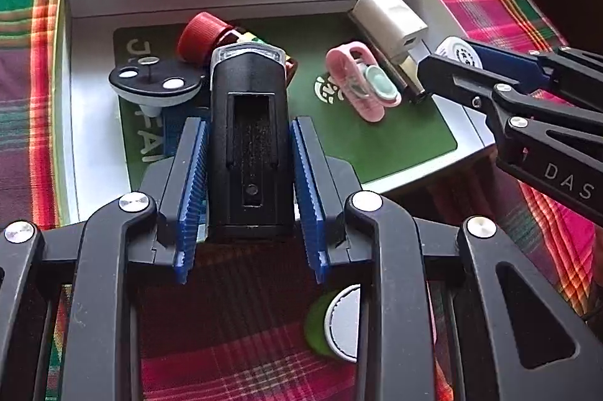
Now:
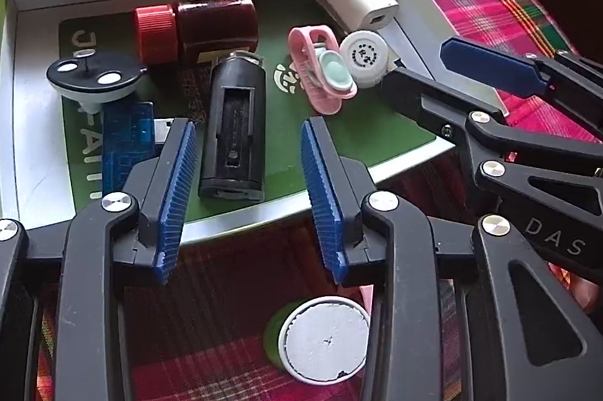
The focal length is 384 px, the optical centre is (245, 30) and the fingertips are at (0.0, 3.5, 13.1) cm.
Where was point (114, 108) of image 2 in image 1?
[174, 111]
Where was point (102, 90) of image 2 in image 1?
[166, 94]
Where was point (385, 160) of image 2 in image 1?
[410, 167]
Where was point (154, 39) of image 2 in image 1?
[203, 50]
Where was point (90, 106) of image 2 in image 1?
[151, 109]
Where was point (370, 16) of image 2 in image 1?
[403, 40]
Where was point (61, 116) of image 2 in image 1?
[119, 119]
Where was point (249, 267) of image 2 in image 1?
[292, 259]
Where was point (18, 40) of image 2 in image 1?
[73, 45]
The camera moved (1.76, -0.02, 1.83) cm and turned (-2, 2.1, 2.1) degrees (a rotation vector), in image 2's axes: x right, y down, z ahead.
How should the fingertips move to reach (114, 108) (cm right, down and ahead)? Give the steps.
Same point in image 1: (174, 111)
Lens distortion: too large to triangulate
Depth by eye ≈ 15.3 cm
Right of the camera ≈ -5.5 cm
Down from the camera ≈ 3.3 cm
Offset = (right, down, depth) - fingertips = (-5.5, 3.3, 15.3) - (0.0, 3.5, 13.1) = (-5.5, -0.2, 2.2) cm
Between the fingers? no
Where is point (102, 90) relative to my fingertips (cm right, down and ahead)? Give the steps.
Same point in image 1: (166, 94)
Lens distortion: too large to triangulate
Depth by eye ≈ 14.4 cm
Right of the camera ≈ -5.7 cm
Down from the camera ≈ 2.4 cm
Offset = (right, down, depth) - fingertips = (-5.7, 2.4, 14.4) - (0.0, 3.5, 13.1) = (-5.7, -1.1, 1.3) cm
Between the fingers? no
